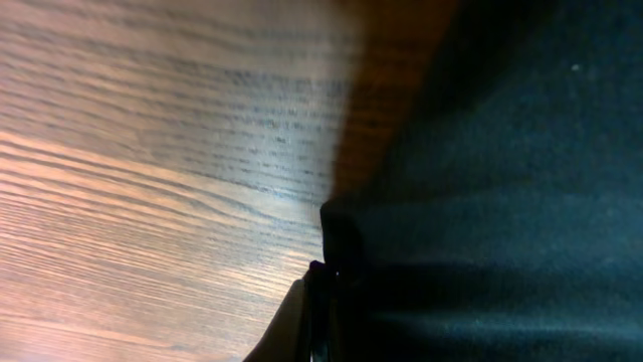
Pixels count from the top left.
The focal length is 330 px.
<question>hey which is further back, the point at (429,62) or the point at (614,311)</question>
<answer>the point at (614,311)</answer>
<question>What depth does the camera see the point at (100,31) at?</question>
<answer>3.2 inches</answer>
<question>Give me the direct distance from the point at (614,311) to the point at (539,99).</question>
<answer>4.1 inches</answer>
<question>Camera-to-point at (491,55) range?</question>
<answer>3.0 inches</answer>
<question>Can you tell how far the point at (117,16) is from the camera?</question>
<answer>3.1 inches</answer>
<question>Is it the point at (564,248) or the point at (539,99) that's closer to the camera?</question>
<answer>the point at (539,99)</answer>
<question>How distant is the point at (429,62) from the point at (117,16)?</question>
<answer>3.0 inches</answer>
